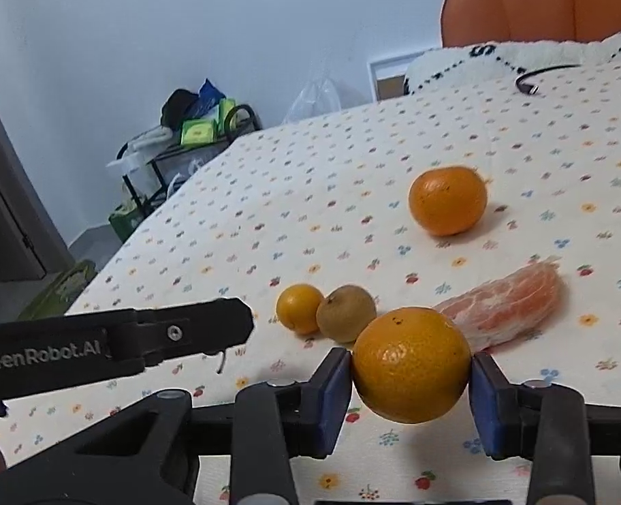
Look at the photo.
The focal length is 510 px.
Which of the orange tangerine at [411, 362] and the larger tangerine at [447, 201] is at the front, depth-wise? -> The orange tangerine is closest.
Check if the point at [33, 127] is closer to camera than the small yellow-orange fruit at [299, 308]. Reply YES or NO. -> NO
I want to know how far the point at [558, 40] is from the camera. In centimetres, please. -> Looks like 78.5 cm.
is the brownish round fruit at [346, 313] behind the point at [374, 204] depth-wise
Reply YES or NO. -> NO
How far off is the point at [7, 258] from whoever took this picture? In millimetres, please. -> Approximately 2733 mm.
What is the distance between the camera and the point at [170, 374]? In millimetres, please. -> About 270 mm.
